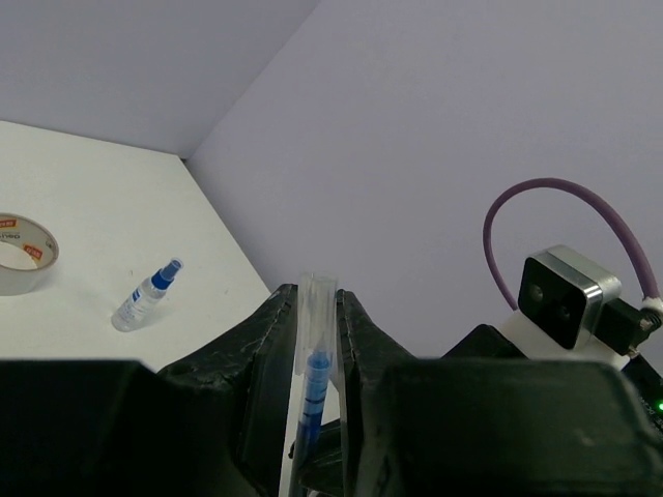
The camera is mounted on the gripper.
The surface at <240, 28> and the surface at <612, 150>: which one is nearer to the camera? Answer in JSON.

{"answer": "surface at <612, 150>"}

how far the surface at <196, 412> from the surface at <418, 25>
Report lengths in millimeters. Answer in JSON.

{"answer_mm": 828}

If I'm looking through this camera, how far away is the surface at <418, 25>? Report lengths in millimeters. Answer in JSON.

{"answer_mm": 735}

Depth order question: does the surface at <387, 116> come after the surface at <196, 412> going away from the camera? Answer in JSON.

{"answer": true}

